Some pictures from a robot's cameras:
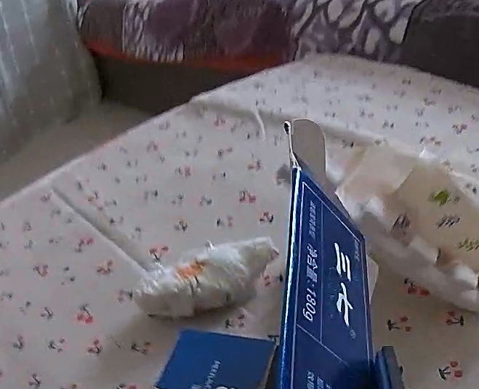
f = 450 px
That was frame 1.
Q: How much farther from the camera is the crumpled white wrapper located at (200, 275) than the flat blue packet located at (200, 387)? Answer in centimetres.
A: 5.7 cm.
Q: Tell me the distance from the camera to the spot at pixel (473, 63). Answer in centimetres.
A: 46.3 cm.
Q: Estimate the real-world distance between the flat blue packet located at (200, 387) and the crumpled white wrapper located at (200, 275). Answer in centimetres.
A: 7.3 cm.
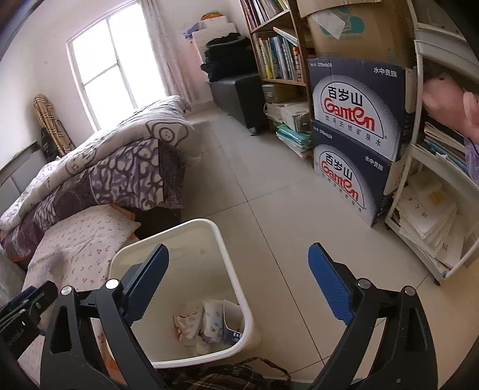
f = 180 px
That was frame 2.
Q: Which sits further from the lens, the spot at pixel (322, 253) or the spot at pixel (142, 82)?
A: The spot at pixel (142, 82).
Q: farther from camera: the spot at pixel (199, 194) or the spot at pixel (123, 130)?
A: The spot at pixel (199, 194).
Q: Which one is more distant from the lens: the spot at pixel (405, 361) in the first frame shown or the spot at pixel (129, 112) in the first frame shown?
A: The spot at pixel (129, 112) in the first frame shown.
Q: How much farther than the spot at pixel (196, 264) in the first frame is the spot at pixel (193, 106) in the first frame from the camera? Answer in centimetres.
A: 25.4 cm.
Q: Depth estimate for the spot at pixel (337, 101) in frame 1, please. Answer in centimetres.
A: 45.5 cm.
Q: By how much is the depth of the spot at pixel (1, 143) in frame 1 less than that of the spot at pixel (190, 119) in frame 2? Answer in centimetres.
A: 74.8 cm.
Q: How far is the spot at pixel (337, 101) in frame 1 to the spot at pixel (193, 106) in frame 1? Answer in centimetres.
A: 16.9 cm.
